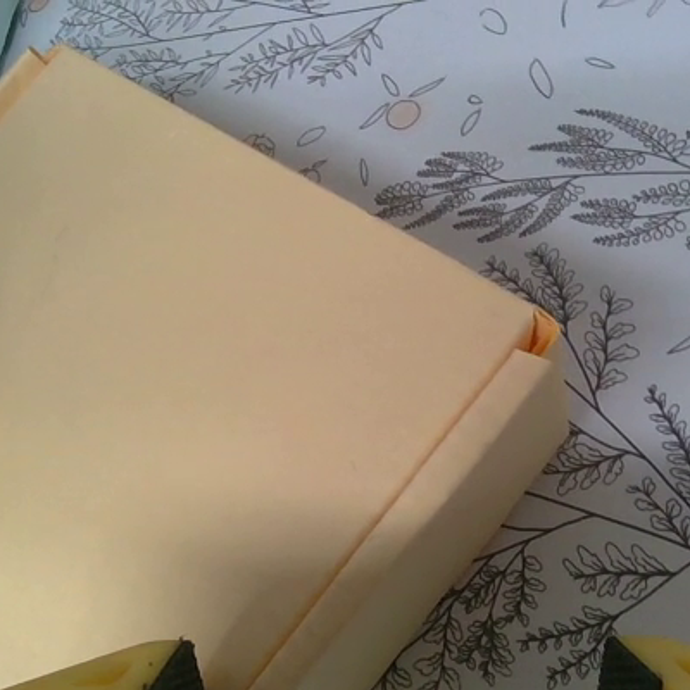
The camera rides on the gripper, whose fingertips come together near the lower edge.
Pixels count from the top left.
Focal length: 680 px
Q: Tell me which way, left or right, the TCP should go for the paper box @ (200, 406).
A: Left.
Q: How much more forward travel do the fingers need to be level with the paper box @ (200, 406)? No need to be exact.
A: About 4 cm.
